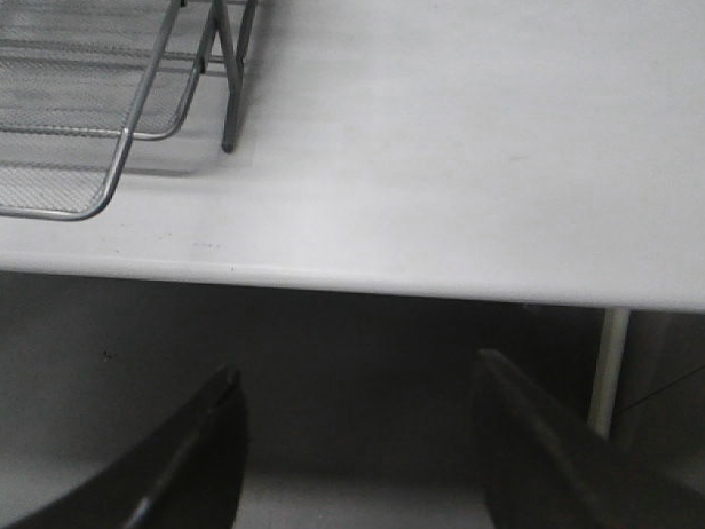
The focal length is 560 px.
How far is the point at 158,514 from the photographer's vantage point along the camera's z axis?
0.219 ft

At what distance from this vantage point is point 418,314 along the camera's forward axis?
47.12 inches

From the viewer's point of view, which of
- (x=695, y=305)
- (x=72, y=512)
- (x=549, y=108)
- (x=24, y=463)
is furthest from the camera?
(x=24, y=463)

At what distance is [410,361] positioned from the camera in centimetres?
115.8

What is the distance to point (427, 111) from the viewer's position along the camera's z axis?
49.8 centimetres

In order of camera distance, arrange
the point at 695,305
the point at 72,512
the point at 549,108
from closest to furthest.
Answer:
the point at 72,512 → the point at 695,305 → the point at 549,108

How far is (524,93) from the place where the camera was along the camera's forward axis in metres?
0.509

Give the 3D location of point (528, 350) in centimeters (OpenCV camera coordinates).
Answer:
(35.9, 17.6, 116.3)

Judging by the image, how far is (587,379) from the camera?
44.64 inches

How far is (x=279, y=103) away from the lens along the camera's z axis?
501 millimetres

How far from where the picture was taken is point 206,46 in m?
0.427

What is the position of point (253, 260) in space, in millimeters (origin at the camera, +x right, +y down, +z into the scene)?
(-76, -3, 430)

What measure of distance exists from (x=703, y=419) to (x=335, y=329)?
2.191 feet

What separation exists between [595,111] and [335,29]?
254 mm

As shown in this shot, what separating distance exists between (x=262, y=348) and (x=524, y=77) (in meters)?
0.814

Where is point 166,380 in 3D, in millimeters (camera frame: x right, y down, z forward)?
(-374, 233, 1147)

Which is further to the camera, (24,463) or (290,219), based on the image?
(24,463)

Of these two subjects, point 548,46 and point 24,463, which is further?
point 24,463

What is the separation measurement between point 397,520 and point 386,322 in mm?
372

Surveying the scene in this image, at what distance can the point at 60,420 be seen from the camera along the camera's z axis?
111.3 centimetres

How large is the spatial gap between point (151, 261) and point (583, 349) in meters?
0.975

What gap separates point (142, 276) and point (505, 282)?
0.274m

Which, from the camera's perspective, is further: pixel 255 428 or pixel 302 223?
pixel 255 428
